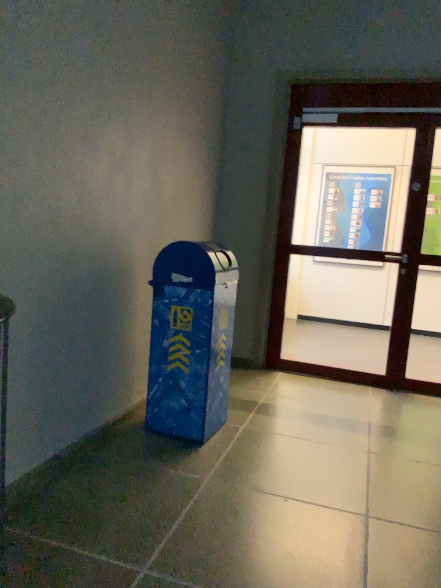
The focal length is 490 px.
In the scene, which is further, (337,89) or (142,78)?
(337,89)

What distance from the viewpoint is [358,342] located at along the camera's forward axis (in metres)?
4.17

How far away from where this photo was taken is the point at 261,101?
4.06m

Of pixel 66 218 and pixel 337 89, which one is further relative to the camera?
pixel 337 89

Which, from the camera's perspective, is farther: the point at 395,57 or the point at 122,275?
the point at 395,57

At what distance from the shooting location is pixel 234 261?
2.88 metres

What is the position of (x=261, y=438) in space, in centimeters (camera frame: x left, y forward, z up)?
(-24, 279, -86)

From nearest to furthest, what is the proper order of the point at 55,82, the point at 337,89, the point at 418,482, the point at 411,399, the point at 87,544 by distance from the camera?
1. the point at 87,544
2. the point at 55,82
3. the point at 418,482
4. the point at 411,399
5. the point at 337,89

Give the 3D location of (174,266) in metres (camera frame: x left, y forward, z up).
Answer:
(0.24, 2.63, 0.11)

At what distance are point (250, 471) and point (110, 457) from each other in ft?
2.27

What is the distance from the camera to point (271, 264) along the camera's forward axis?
4145 mm

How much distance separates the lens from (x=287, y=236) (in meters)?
4.16

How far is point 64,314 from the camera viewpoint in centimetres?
226

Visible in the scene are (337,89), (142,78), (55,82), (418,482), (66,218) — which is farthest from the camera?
(337,89)

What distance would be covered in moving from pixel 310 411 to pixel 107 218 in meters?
1.83

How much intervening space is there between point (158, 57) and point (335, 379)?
272cm

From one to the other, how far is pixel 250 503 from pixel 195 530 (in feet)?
1.04

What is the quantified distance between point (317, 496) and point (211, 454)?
1.95 feet

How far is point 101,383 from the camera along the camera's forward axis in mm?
2650

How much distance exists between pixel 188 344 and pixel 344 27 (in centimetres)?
285

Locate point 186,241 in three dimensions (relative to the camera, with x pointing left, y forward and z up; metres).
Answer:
(0.24, 3.49, 0.33)

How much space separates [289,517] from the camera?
2.02 meters

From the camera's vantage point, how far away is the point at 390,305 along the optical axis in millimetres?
3963
